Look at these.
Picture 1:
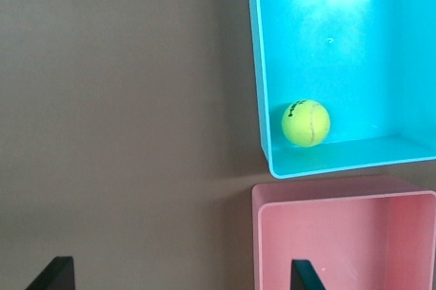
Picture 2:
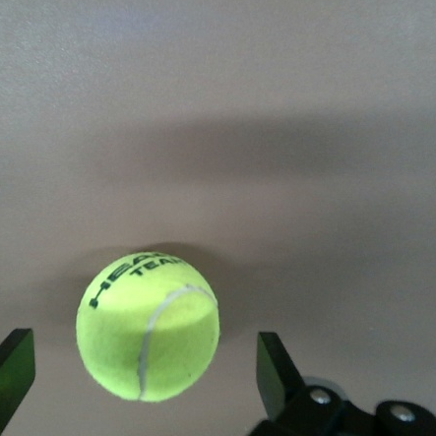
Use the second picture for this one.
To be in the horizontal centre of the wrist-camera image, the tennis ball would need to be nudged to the right.
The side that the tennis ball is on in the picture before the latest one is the right.
